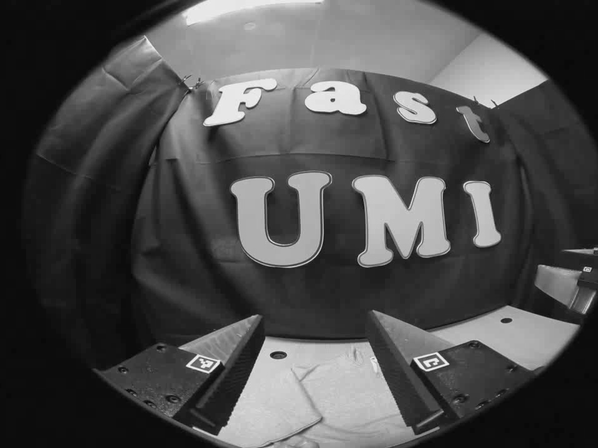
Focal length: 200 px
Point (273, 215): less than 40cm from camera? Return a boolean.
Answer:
false
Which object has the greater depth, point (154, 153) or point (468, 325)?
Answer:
It would be point (154, 153).
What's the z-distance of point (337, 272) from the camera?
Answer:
That's 55.7cm.
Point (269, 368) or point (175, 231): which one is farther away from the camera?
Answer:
Point (175, 231), I'd say.
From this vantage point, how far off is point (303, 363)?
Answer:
It's 42.7cm away.
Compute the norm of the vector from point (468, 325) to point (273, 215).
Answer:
Roughly 80.9cm in a straight line.
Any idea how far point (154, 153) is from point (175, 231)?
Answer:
That's roughly 38.7cm.
